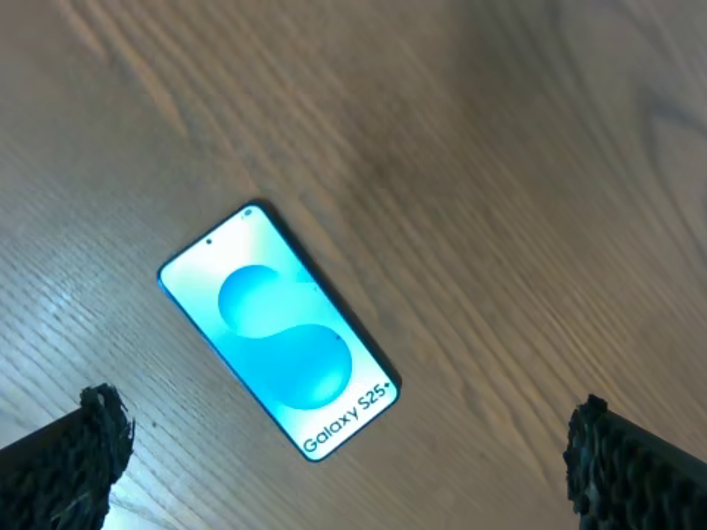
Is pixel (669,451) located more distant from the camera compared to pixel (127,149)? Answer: no
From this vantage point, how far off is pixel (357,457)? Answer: 32 cm
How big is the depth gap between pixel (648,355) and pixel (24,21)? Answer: 11 cm
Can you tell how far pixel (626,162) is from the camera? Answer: 35 cm
